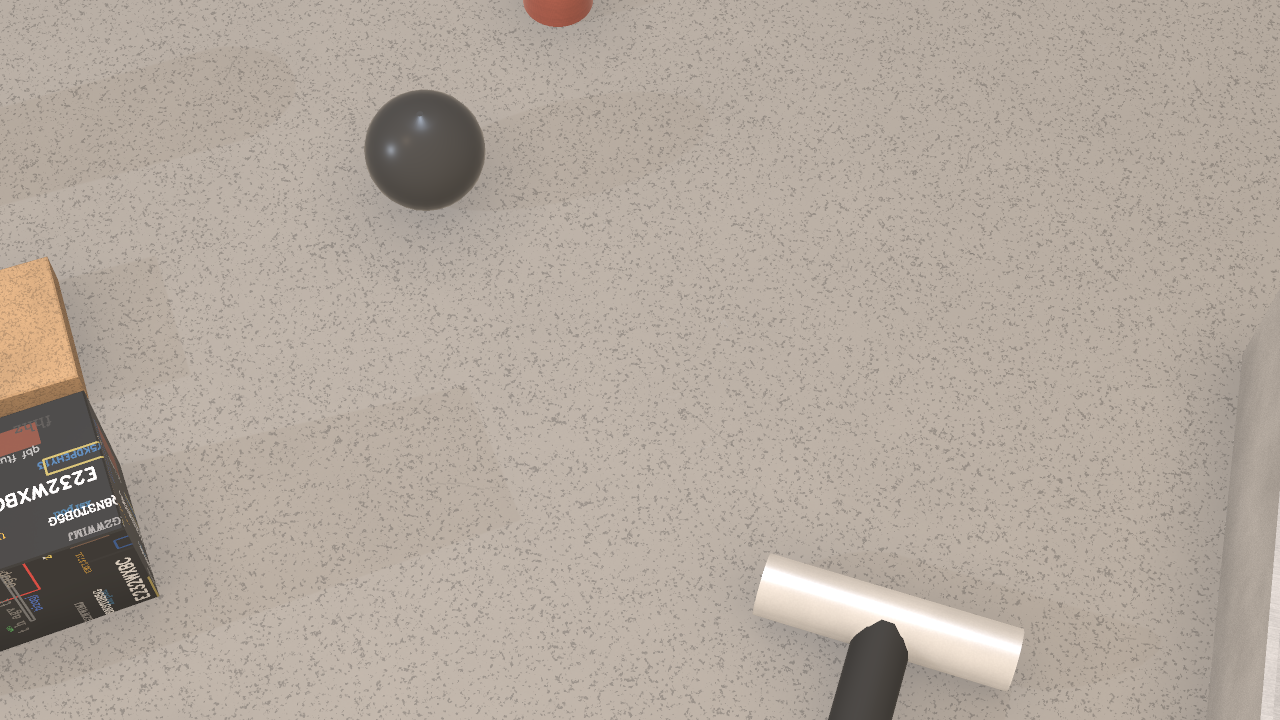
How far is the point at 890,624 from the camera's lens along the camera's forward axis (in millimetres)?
802

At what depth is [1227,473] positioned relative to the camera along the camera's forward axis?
867 millimetres

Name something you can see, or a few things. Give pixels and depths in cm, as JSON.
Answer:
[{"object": "hammer", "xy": [884, 635], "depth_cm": 79.9}]

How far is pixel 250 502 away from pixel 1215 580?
1.385ft

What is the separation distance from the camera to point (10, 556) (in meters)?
0.763

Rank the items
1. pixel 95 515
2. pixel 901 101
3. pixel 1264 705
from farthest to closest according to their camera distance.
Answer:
pixel 901 101 > pixel 95 515 > pixel 1264 705

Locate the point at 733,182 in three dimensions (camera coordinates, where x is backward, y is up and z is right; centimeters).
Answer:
(-94.1, 8.6, 4.5)

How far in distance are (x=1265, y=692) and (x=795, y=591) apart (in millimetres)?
190

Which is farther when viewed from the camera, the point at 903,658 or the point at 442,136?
the point at 442,136

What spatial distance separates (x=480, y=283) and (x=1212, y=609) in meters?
0.360

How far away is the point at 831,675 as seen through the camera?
2.681 ft

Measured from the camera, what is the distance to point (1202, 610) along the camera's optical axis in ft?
2.736

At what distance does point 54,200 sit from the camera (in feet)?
3.054

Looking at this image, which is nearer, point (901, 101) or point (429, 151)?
point (429, 151)

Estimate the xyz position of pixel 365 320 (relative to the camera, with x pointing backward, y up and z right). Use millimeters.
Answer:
(-900, 18, -127)

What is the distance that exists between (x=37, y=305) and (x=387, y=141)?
0.174 m

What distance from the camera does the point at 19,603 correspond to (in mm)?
788

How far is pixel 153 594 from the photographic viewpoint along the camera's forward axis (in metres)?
0.826
